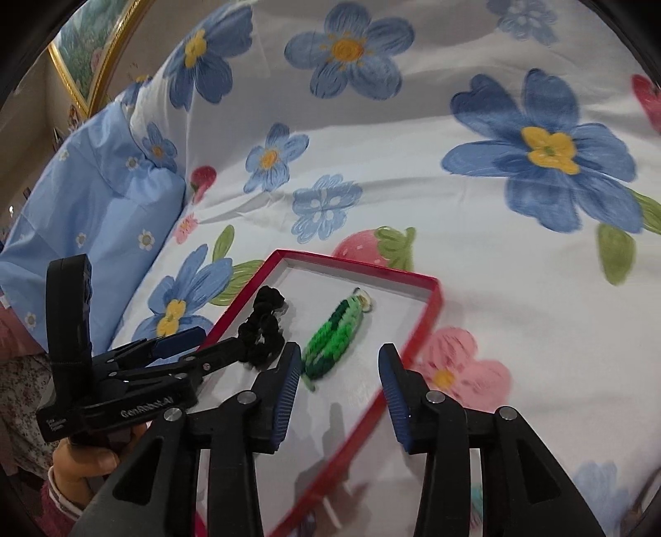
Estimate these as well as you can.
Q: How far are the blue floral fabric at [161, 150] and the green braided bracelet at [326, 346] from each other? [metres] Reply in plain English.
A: About 0.684 meters.
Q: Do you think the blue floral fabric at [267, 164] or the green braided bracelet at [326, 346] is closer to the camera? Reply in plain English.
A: That would be the green braided bracelet.
